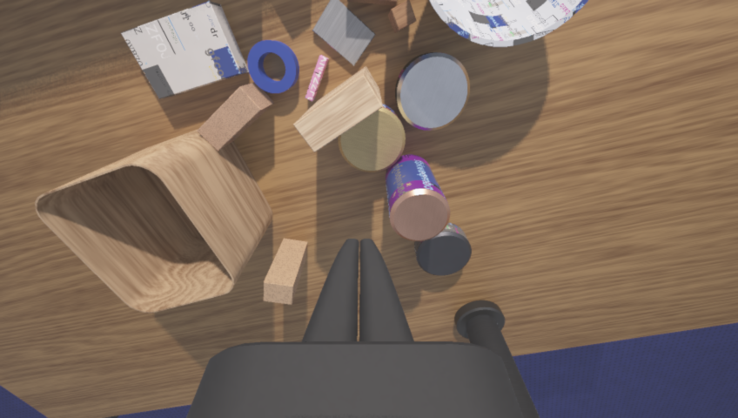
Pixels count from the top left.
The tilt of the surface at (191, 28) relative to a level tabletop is 0°.
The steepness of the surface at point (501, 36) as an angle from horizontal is 64°.
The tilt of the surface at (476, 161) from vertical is 90°.
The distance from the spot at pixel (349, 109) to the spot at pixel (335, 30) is 14 cm.
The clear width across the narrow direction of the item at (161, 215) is 14 cm.
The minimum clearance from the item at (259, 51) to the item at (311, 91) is 2 cm.
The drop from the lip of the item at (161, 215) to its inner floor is 15 cm.
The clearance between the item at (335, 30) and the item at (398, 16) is 2 cm.
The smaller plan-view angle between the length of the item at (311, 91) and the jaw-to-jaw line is 66°.
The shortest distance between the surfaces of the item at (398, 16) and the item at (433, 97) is 3 cm.
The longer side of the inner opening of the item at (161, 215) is 16 cm.
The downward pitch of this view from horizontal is 61°.
